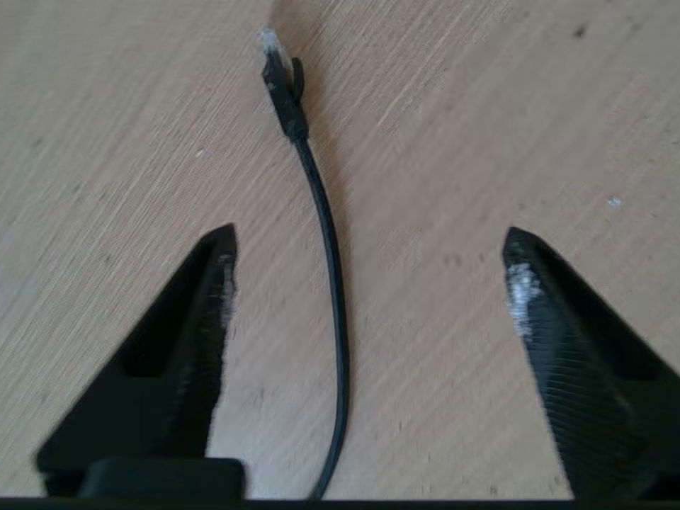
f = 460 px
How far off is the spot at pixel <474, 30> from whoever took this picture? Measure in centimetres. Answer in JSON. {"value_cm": 17.5}
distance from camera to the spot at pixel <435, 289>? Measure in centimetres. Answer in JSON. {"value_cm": 19.4}
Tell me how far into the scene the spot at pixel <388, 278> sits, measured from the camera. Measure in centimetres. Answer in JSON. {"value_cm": 19.4}
